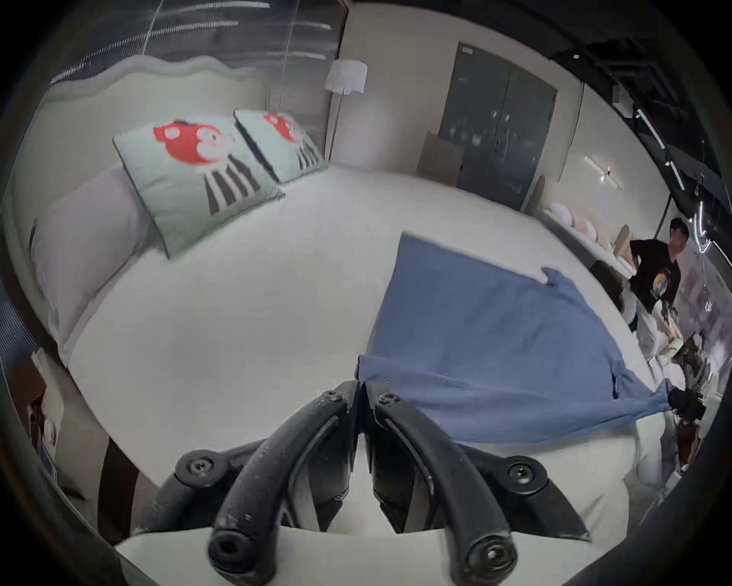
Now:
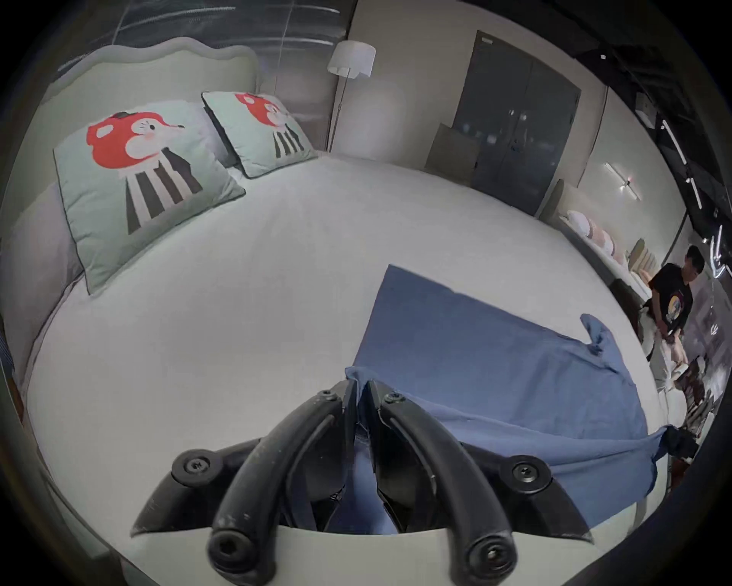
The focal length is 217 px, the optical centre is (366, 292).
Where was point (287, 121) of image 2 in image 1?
[303, 138]
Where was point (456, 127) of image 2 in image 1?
[442, 133]
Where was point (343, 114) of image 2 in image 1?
[338, 126]
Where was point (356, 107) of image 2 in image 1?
[349, 119]
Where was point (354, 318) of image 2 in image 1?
[389, 258]
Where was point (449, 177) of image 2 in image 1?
[437, 180]
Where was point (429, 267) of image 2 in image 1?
[428, 237]
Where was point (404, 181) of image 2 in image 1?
[401, 185]
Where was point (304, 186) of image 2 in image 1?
[329, 190]
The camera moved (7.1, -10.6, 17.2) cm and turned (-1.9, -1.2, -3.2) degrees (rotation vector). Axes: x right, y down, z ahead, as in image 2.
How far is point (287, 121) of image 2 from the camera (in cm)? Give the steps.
Same point in image 1: (303, 138)
Lens distortion: too large to triangulate
Estimated depth ≈ 63.8 cm
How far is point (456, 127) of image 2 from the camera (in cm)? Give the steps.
Same point in image 1: (442, 133)
Lens distortion: too large to triangulate
Estimated depth ≈ 182.2 cm
